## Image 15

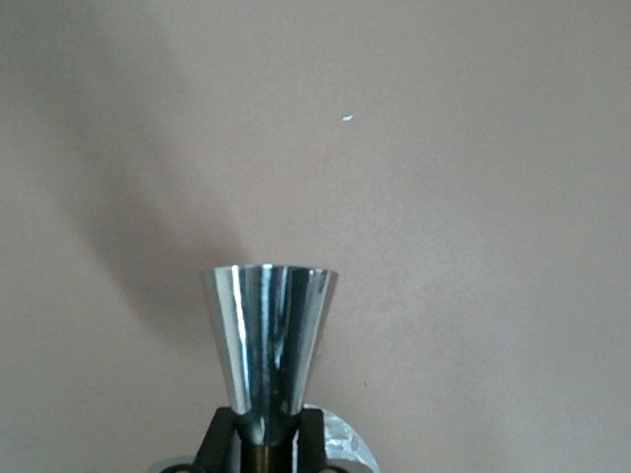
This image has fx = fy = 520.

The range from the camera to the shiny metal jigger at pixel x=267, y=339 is 13.3 cm.
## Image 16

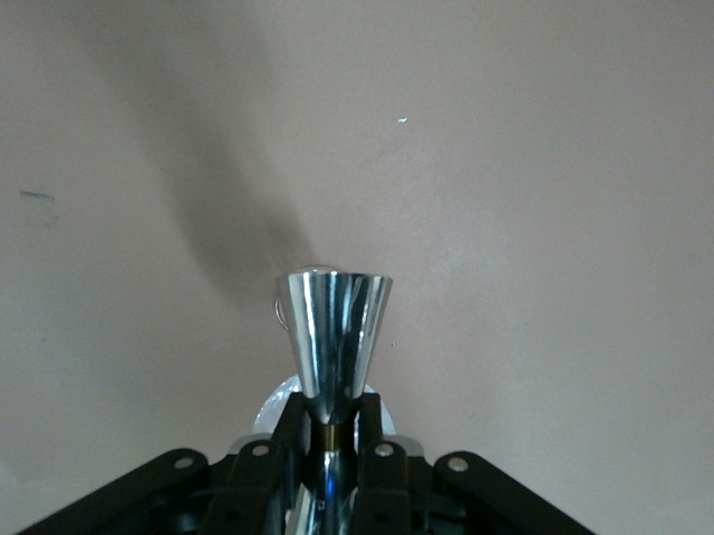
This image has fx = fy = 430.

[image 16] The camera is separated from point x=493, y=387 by 41.2 cm.
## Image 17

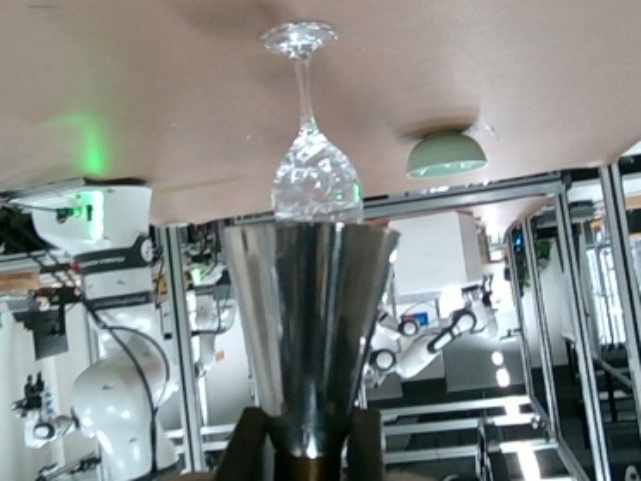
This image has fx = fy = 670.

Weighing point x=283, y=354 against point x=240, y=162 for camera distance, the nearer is point x=283, y=354.
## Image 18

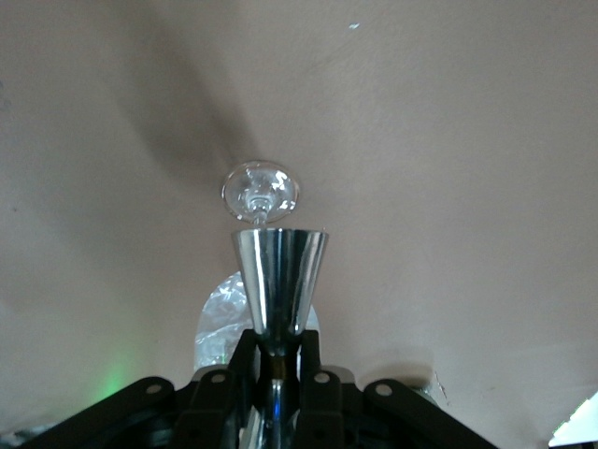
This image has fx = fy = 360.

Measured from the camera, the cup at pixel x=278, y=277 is 14.1 cm away.
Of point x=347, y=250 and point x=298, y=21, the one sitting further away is point x=347, y=250.
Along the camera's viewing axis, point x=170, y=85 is 25.2 cm out.
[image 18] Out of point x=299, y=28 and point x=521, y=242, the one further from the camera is point x=521, y=242.
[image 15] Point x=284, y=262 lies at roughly 33.1 cm from the camera.
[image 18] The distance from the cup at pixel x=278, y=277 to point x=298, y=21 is 17.5 cm.
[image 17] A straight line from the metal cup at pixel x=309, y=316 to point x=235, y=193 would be 134.2 cm long.
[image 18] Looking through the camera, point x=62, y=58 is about 23.4 cm away.
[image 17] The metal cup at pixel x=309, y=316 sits 13.4 cm from the camera.
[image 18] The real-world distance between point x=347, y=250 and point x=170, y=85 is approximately 23.2 cm.
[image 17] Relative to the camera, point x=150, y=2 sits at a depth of 48.0 cm.
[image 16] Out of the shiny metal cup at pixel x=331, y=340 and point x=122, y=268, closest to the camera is the shiny metal cup at pixel x=331, y=340.
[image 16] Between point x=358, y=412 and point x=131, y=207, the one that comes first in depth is point x=358, y=412.
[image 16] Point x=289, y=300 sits 14.3 cm from the camera.
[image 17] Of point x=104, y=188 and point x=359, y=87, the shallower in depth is point x=359, y=87.
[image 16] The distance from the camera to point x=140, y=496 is 9.8 cm.
